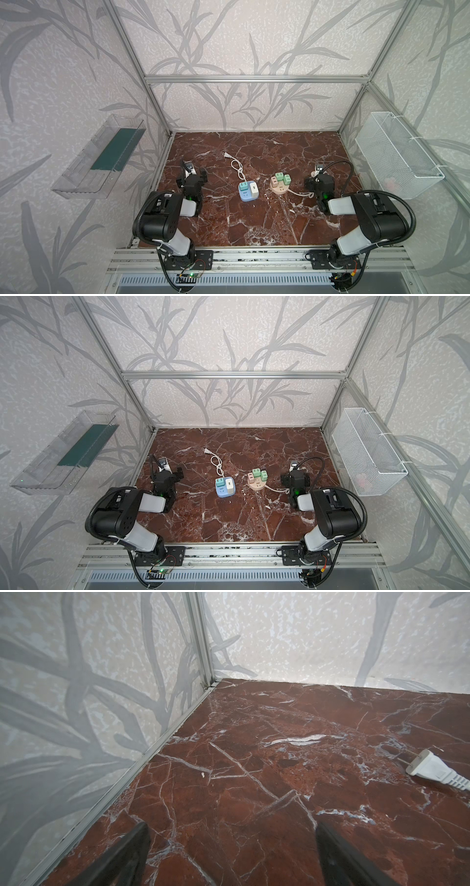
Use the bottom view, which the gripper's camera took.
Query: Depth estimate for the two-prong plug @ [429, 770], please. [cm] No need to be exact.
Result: 19 centimetres
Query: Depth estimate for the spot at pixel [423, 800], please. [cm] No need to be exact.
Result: 18 centimetres
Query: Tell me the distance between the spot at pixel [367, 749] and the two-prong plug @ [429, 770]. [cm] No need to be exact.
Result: 6 centimetres
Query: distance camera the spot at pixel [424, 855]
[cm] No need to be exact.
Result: 15 centimetres
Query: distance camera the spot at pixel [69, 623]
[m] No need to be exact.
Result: 0.22 metres
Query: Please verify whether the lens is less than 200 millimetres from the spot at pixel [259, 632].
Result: No
